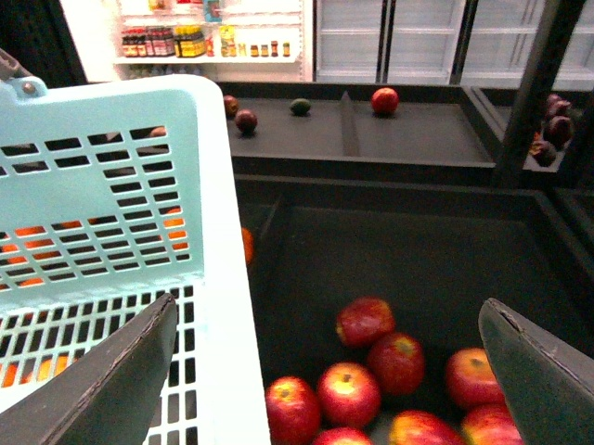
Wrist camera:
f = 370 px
how far forward must the claw go to be level with the pale turquoise basket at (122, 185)
(1) 44 mm
(2) 20 mm
(3) 213 mm
(4) 97 mm

(3)

Left or right: which way must the jaws travel to line up with the pale turquoise basket?
(1) left
(2) right

(1)

